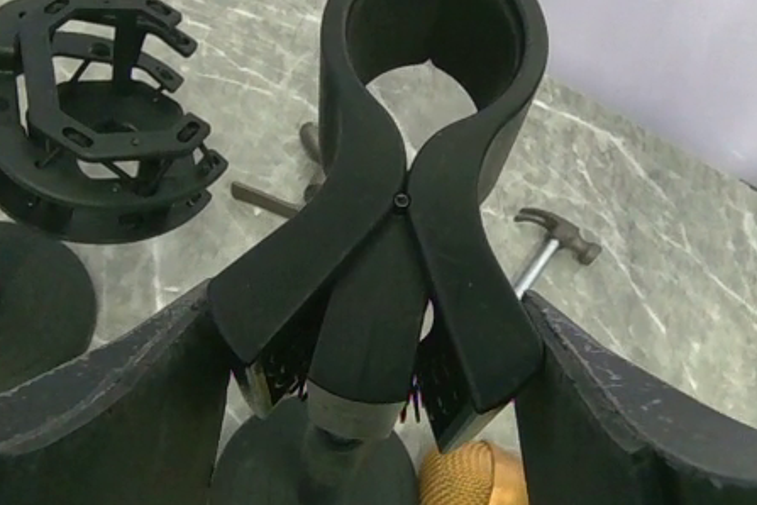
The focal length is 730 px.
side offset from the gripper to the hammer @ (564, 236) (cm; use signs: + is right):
11.8
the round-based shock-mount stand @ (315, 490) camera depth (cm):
37.3
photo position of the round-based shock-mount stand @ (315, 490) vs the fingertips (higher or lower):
lower
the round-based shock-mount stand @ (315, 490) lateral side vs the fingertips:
left
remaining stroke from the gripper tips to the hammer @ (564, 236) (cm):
24.3
